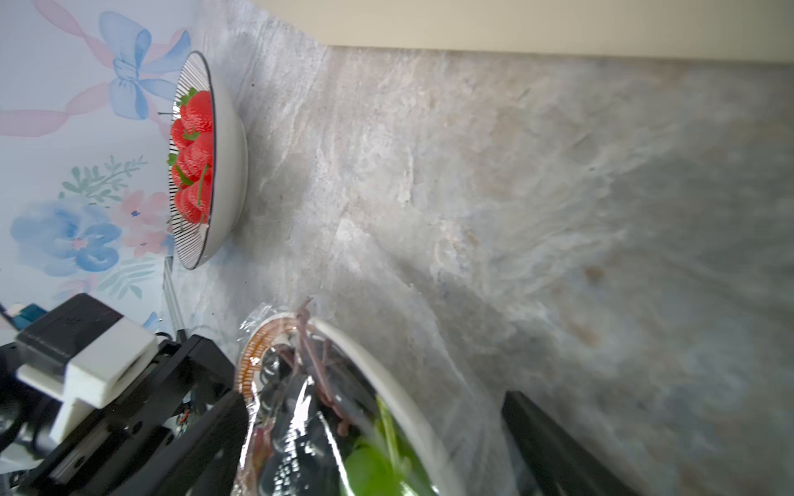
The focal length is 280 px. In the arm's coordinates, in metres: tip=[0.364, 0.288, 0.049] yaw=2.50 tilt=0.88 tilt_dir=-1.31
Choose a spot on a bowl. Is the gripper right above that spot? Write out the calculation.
Bowl: at (191, 245)
Where the gripper would land: (439, 374)
Gap right in the image ≈ -0.304 m
Gap up in the image ≈ 0.060 m
Image right, in the arm's axes = (cos(yaw), sin(yaw)) = (cos(2.50), sin(2.50)) = (-0.801, 0.598)
Image up, in the arm's axes = (-sin(yaw), cos(yaw)) = (-0.598, -0.801)
Move = gap right * image right + gap up * image up = -0.304 * (-0.801, 0.598) + 0.060 * (-0.598, -0.801) = (0.208, -0.230) m
Target = tip + move = (0.364, 0.288) + (0.208, -0.230) = (0.572, 0.058) m
Distance to move = sqrt(0.208^2 + (-0.230)^2) = 0.310 m
Lined up (within 0.02 m)? 0.310 >= 0.02, so no
